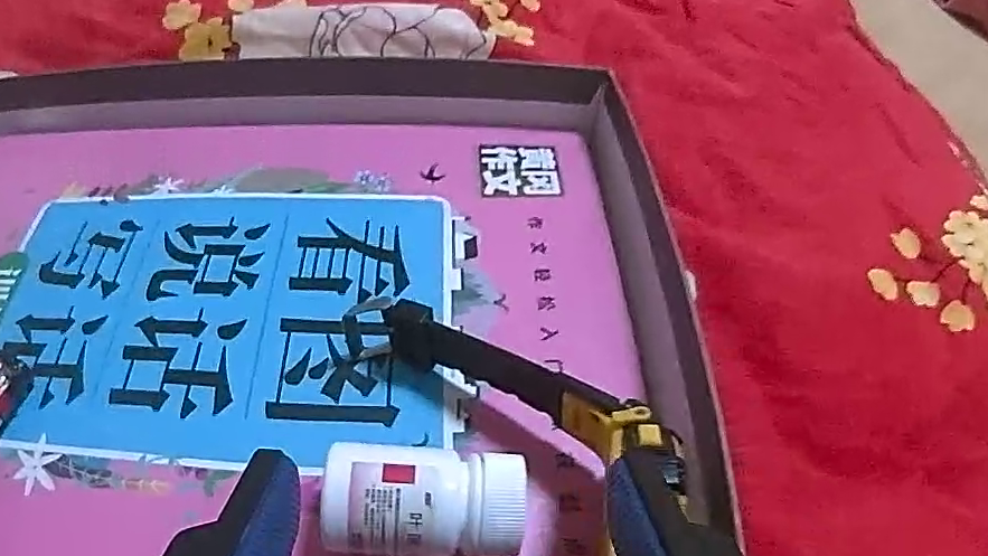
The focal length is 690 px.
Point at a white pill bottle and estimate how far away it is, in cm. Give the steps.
Pixel: (387, 500)
Edge pixels: (320, 496), (525, 510)
Size in pixels = √((525 − 320)² + (510 − 496)²) = 205 px
Real size ≈ 4.6 cm
Distance from the camera = focal length × real size ÷ size in pixels = 690 × 4.6 ÷ 205 = 15.5 cm
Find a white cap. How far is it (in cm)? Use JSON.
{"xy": [499, 516], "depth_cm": 14.8}
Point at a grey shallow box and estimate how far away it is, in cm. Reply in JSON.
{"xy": [244, 92], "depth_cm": 28.0}
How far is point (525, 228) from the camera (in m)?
0.25
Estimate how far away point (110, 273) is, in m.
0.22
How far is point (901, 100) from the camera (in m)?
0.35
